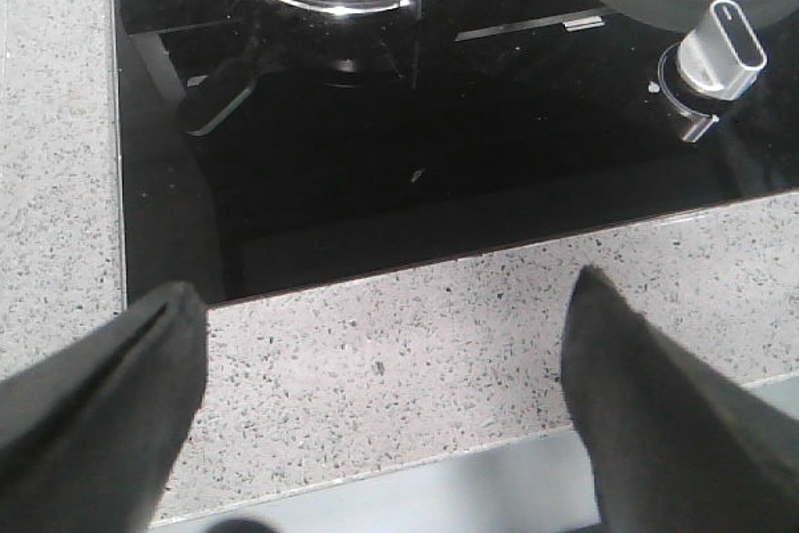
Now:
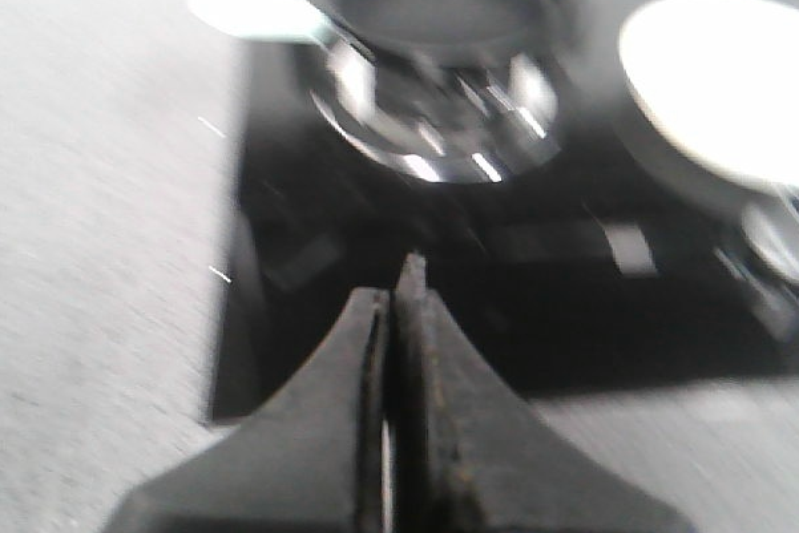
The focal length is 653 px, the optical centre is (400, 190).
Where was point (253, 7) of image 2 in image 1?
out of view
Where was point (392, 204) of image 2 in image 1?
[294, 51]
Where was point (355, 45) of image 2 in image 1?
out of view
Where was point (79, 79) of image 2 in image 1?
out of view
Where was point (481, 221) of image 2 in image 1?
[392, 61]
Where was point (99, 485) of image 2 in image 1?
hidden
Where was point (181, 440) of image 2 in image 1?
hidden
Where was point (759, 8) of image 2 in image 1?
out of view
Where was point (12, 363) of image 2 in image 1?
out of view
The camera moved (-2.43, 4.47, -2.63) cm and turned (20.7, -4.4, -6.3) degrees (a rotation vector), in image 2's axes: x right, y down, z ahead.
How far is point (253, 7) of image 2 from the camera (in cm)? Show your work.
In image 1: out of view, so can't triangulate
Depth ~ 34.3 cm
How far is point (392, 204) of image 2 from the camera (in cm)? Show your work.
In image 1: (294, 51)
Lens distortion: small
Without the rotation = (294, 51) rotated by (-20.7, 4.4, 6.3) degrees = (349, 282)
Disparity in y = 282 - 204 = 78 px
Pixels from centre = 282 - 190 = 92 px
Depth = (focal length * move down - pixels from centre * move ahead) / disparity = (653 * 4.47 - 92 * (-2.63)) / 78 = (2918.91 - (-241.96)) / 78 = 3160.87 / 78 = 40.5 cm
